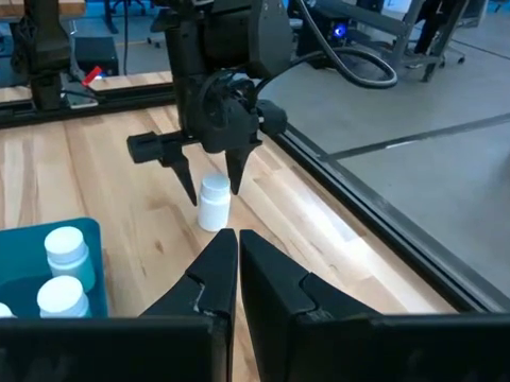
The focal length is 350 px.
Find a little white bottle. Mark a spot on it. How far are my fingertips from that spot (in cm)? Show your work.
Where the fingertips would meet: at (244, 248), depth: about 10.9 cm
Little white bottle: at (214, 202), depth: about 42.6 cm
Forward = object depth - fingertip depth = 42.6 - 10.9 = 31.7 cm
Right of the fingertips: about -0.6 cm
Down from the fingertips: about -0.3 cm
Distance = sqrt(forward^2 + right^2 + down^2) = sqrt(31.7^2 + (-0.6)^2 + (-0.3)^2) = 31.7 cm
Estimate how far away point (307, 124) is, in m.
2.530
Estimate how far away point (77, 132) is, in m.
0.624
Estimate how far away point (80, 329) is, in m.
0.035
